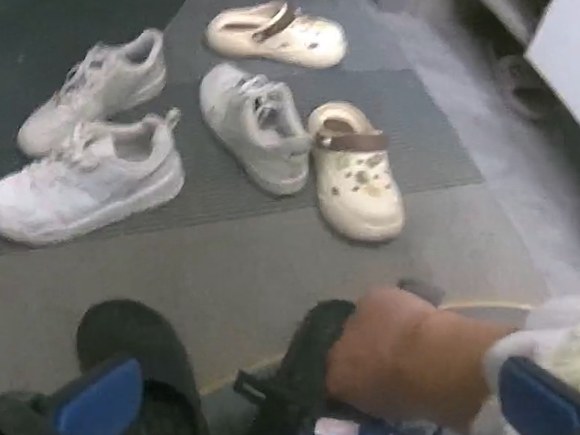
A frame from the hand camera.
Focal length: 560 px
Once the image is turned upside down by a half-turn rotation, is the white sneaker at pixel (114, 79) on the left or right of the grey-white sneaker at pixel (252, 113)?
right
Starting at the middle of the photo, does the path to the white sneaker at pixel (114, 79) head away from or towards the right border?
away from
